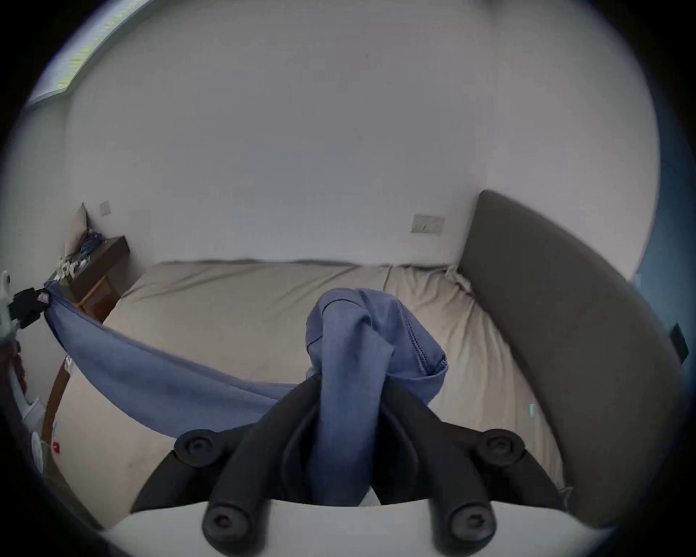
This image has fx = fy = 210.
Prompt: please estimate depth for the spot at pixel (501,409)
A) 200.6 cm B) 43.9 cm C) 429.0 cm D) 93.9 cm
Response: B

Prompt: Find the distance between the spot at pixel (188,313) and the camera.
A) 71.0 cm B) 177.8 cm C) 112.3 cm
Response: A

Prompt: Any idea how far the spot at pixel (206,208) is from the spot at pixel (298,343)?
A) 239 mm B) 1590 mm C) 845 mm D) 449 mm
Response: C

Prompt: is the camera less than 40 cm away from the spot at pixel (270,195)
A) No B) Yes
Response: A

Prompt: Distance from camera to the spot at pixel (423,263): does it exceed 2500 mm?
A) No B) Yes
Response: A

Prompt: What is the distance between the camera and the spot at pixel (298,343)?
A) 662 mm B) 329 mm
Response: A

